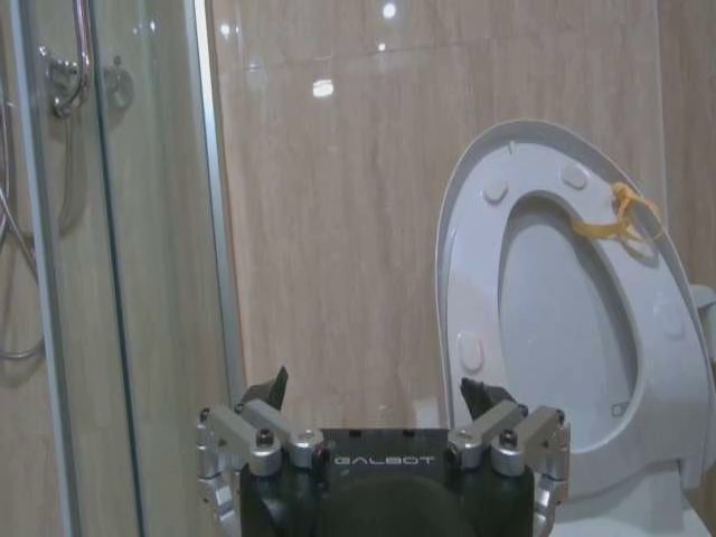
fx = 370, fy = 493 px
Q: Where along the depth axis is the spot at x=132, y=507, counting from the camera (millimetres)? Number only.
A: 459
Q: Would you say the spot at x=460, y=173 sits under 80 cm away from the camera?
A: yes
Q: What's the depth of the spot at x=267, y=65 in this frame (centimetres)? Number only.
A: 84.0
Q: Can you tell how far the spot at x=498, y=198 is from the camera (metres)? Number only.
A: 0.579
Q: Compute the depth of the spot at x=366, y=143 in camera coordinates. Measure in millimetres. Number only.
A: 845
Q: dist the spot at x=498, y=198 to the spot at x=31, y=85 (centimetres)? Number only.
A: 60.3
